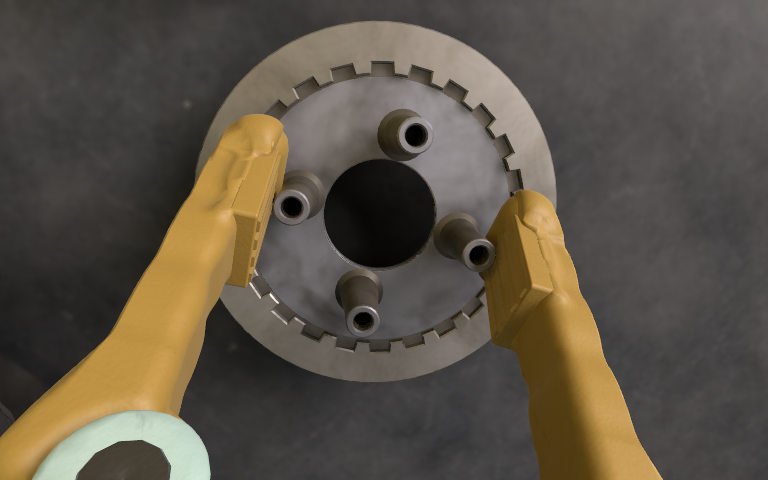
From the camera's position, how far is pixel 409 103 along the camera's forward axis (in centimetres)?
14.1

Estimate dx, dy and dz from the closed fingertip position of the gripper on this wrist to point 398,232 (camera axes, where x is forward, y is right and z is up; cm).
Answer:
(4.5, 0.4, -0.8)

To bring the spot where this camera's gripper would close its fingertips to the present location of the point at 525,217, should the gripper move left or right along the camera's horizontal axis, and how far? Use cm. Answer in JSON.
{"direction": "right", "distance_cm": 3.6}

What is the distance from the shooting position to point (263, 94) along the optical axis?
0.135m

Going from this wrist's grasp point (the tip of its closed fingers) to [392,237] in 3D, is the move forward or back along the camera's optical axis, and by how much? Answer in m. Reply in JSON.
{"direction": "forward", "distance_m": 0.045}

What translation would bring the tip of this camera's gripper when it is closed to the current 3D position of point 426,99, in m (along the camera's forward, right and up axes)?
(0.006, 0.011, 0.031)

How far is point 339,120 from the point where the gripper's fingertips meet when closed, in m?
0.029

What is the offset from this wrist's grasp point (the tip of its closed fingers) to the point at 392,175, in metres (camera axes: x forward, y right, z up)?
(0.040, 0.001, 0.013)

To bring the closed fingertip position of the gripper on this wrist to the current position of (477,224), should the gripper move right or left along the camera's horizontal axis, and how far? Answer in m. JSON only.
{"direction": "right", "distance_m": 0.029}

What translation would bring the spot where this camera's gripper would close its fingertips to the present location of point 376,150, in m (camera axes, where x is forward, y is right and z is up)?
(0.008, -0.004, 0.016)

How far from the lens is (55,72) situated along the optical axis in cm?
15.8

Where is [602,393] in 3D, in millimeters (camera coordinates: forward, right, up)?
(86, 40, -28)

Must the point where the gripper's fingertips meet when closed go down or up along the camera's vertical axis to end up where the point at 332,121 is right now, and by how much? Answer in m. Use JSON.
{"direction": "up", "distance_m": 0.024}

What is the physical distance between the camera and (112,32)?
0.157 meters

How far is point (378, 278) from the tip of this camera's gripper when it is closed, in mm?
30

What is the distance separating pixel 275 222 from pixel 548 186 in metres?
0.087

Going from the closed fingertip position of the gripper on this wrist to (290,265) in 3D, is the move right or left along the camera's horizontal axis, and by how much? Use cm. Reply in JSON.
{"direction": "left", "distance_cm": 3.2}

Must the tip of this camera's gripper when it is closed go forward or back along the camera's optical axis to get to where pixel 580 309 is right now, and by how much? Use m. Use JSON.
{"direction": "back", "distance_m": 0.031}

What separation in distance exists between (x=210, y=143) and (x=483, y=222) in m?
0.087

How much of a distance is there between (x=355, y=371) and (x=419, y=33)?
0.108m
